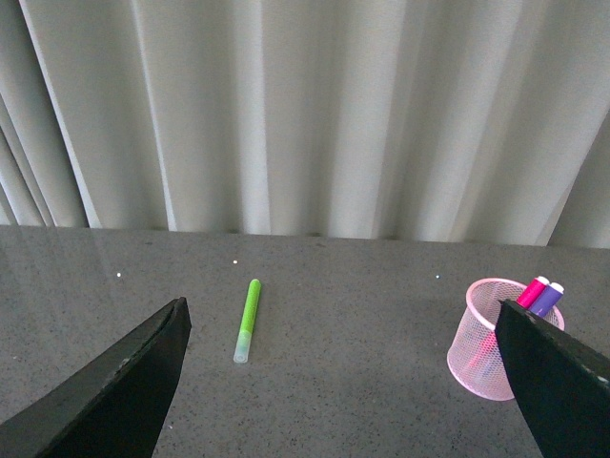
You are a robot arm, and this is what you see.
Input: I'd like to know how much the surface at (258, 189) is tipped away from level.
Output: 85 degrees
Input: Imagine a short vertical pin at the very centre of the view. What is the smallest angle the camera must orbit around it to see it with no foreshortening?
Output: 31 degrees
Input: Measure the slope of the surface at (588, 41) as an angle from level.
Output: 88 degrees
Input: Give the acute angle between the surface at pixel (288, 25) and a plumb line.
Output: 3 degrees
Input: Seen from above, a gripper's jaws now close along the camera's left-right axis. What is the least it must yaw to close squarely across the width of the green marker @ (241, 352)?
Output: 0 degrees
